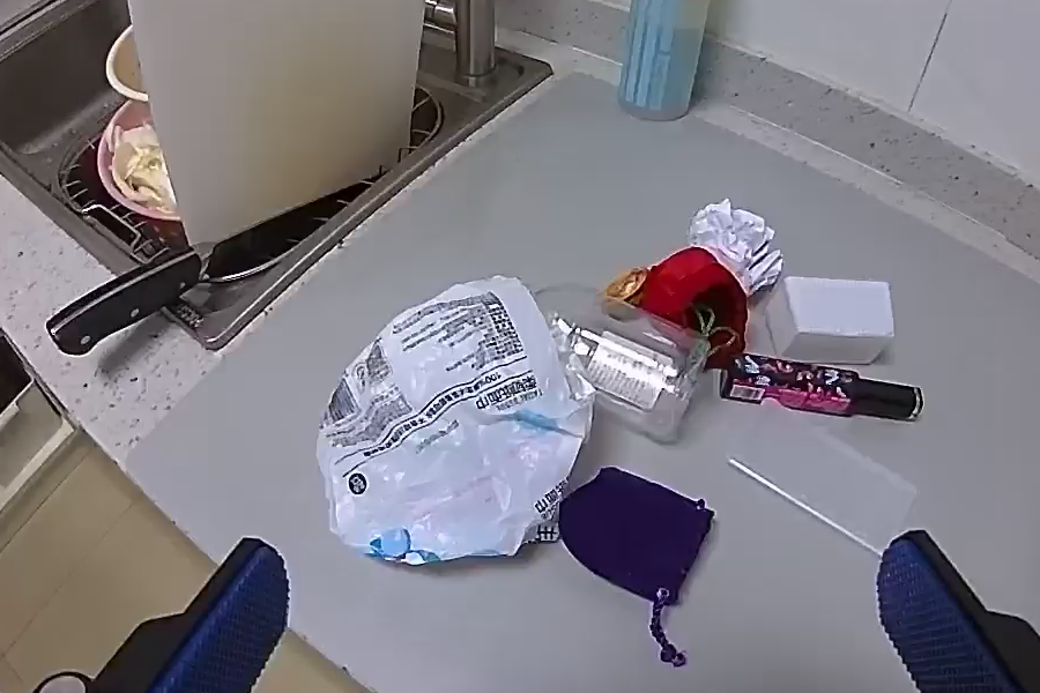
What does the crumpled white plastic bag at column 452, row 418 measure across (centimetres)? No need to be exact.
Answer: 14 cm.
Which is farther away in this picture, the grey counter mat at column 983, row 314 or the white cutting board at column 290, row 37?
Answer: The grey counter mat.
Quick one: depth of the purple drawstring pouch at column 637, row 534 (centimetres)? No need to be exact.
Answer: 34 cm.
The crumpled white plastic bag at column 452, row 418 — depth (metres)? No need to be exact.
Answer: 0.33 m.
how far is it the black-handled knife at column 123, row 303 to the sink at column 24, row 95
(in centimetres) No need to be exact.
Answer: 69 cm.
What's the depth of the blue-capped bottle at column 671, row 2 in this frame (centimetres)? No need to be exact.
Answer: 50 cm.
